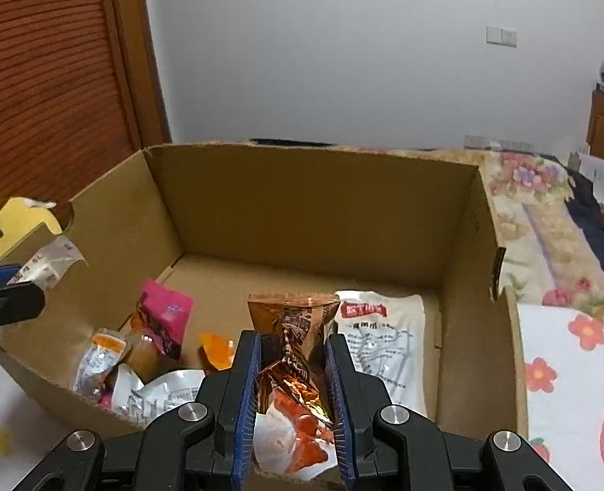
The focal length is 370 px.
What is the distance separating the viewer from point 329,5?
5.202 ft

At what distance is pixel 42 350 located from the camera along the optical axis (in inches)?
8.71

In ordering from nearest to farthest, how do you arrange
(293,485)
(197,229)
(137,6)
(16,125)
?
(293,485), (197,229), (16,125), (137,6)

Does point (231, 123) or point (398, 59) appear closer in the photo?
point (398, 59)

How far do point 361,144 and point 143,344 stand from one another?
194.1 cm

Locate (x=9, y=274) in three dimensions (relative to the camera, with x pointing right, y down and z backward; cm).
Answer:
(-15.5, 1.5, -15.1)

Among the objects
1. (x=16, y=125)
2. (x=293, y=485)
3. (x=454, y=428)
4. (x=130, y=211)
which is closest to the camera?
(x=293, y=485)

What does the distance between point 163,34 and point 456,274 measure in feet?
7.347

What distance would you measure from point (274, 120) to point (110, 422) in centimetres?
209.4

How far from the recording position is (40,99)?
2.412ft

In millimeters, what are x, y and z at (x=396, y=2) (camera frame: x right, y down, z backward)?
(473, -1193, -1499)

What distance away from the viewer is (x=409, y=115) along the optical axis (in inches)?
72.94

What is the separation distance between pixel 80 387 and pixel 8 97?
82.4cm

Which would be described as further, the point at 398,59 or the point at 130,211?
the point at 398,59

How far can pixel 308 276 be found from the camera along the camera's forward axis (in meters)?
0.347

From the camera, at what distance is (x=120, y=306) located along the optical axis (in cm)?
30.3

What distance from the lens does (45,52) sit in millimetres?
708

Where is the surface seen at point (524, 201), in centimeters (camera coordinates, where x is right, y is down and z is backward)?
(65.5, -12.9, -94.4)

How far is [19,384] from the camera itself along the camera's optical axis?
194mm

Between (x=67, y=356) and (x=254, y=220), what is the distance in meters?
0.204

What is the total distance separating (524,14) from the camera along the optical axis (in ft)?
4.383

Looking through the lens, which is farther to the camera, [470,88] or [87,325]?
[470,88]

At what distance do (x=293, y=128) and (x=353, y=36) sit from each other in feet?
2.095
